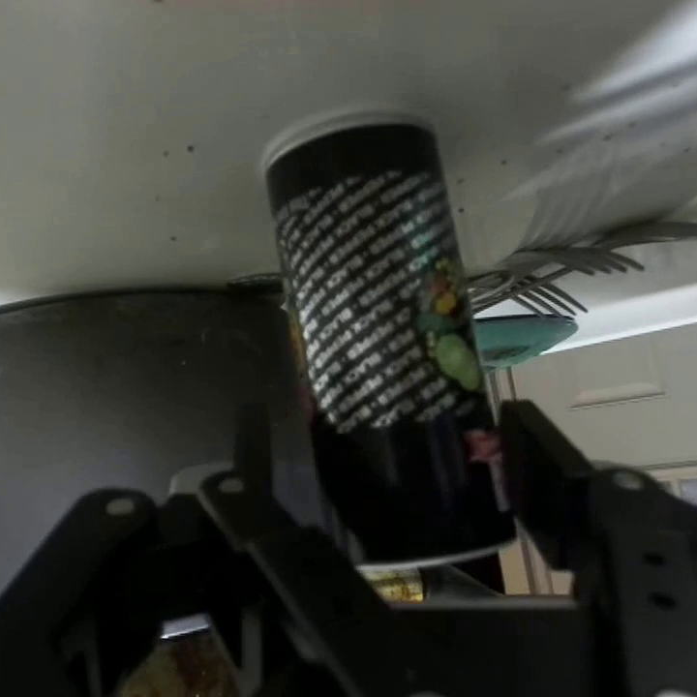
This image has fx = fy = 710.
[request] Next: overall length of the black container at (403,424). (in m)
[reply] About 0.093 metres
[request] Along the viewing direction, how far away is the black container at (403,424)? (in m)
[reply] About 0.142 metres
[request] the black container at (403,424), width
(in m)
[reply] About 0.037 metres
